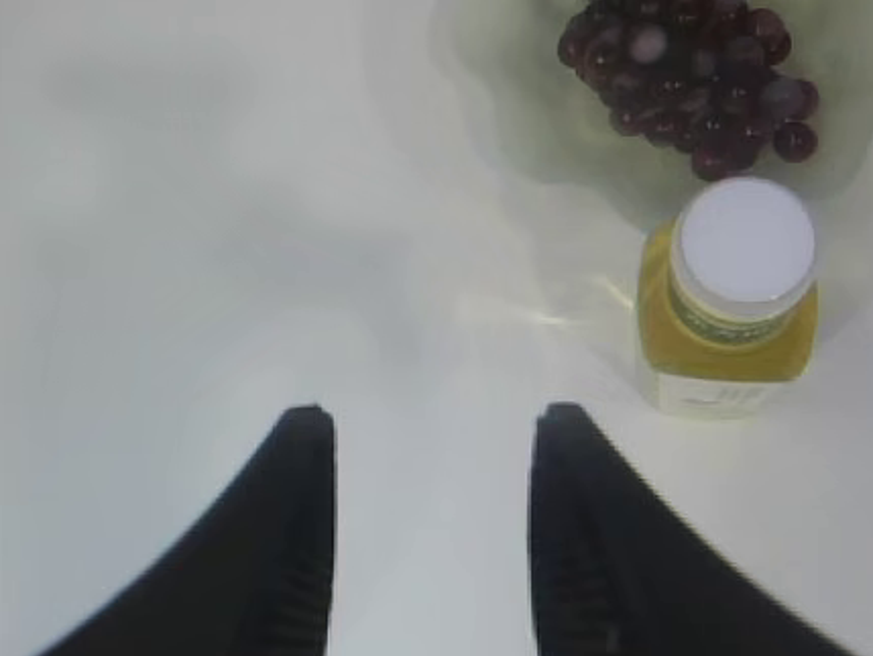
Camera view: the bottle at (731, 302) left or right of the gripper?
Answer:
My answer: right.
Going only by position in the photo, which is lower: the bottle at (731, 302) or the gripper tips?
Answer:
The gripper tips are lower in the photo.
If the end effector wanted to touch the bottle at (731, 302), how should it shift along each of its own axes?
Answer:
Shift 3.5 inches to the right, 2.2 inches down and 6.2 inches forward.
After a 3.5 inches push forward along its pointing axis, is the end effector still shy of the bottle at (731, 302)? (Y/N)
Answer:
Y
